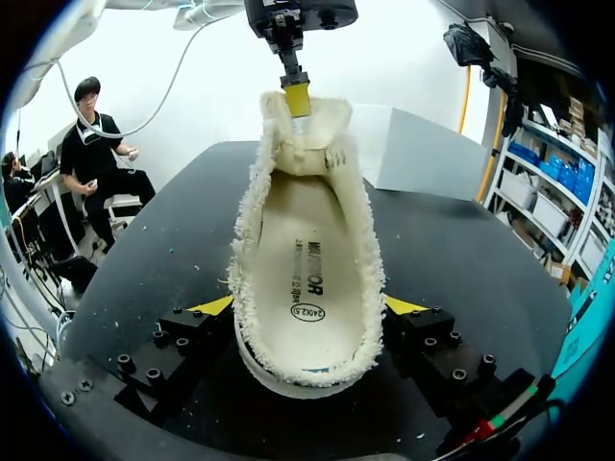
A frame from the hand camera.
Question: From this vantage point, how far off is the cream insole near 307,282? Tell me briefly.
Answer: Maybe 4.6 inches.

Question: From this vantage point, how far off is the surface at 340,299? Tell me briefly.
Answer: Maybe 4.2 inches.

Question: From this vantage point, how far off is the surface at 243,152? Tell me briefly.
Answer: Maybe 17.8 inches.

Question: From this vantage point, how far off is the surface at 144,254? Tell me briefly.
Answer: Maybe 5.6 inches.

Question: From this vantage point, how far off is the surface at 242,94? Tell me briefly.
Answer: Maybe 44.5 inches.

Question: From this vantage point, how far off is the surface at 316,60? Tell me briefly.
Answer: Maybe 42.8 inches.

Question: How far off is the surface at 424,296 from whoever took this picture? Tell me briefly.
Answer: About 5.5 inches from the camera.

